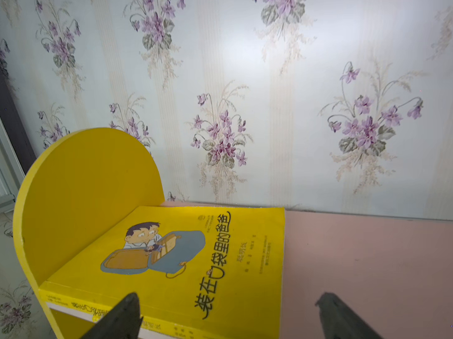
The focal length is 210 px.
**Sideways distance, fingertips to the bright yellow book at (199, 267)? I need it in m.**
Left 0.024 m.

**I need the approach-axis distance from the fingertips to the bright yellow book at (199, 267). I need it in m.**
0.078 m.

